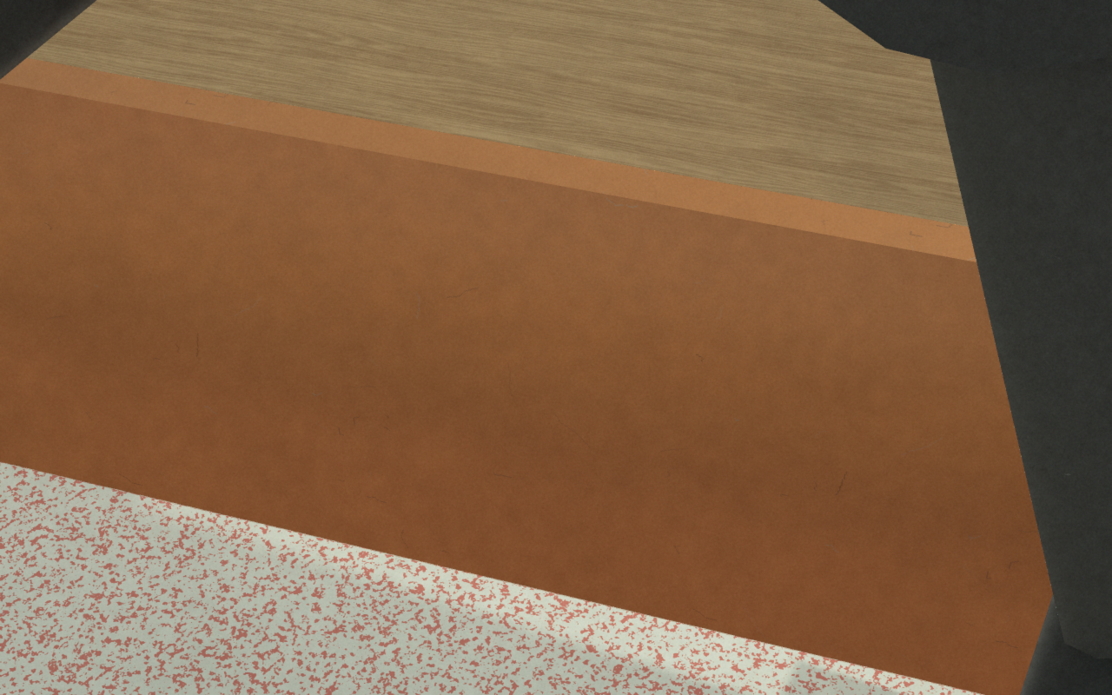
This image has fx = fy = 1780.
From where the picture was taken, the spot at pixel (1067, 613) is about 47.5 centimeters away.
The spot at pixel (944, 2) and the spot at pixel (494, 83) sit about 213.0 centimeters from each other.
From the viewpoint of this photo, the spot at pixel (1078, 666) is 47.4 centimeters away.
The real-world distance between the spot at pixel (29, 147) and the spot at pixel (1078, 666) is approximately 49.6 centimeters.
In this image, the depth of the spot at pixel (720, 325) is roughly 71.0 centimeters.
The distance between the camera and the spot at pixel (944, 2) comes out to 34.4 centimeters.
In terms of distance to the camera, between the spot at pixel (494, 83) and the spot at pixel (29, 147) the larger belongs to the spot at pixel (494, 83).
